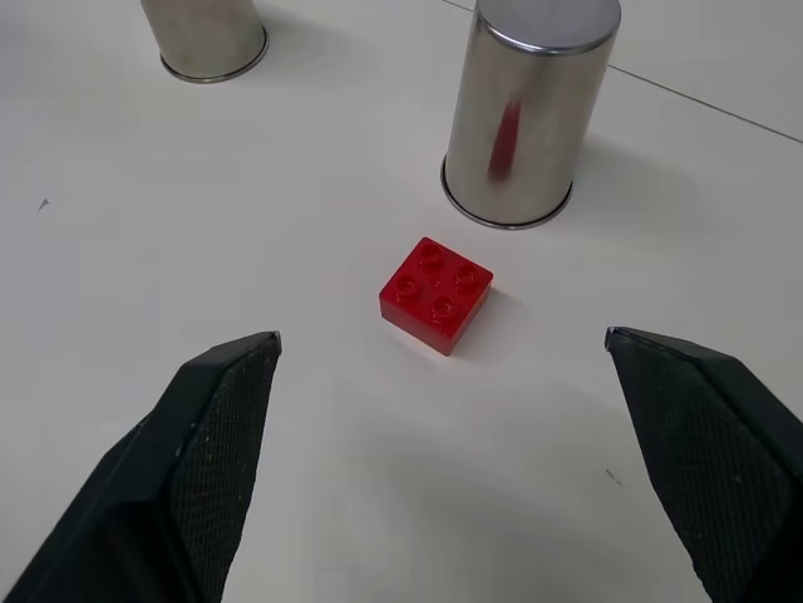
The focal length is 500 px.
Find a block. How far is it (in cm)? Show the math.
Location: (437, 295)
Opposite edges: (410, 333), (458, 254)
Apparent size = √((458 − 410)² + (333 − 254)²) = 92 px
True size ≈ 3.6 cm
Distance from the camera = focal length × true size / apparent size = 500 × 3.6 / 92 = 19.6 cm
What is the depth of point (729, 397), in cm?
6.8
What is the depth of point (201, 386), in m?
0.07
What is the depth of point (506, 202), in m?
0.21
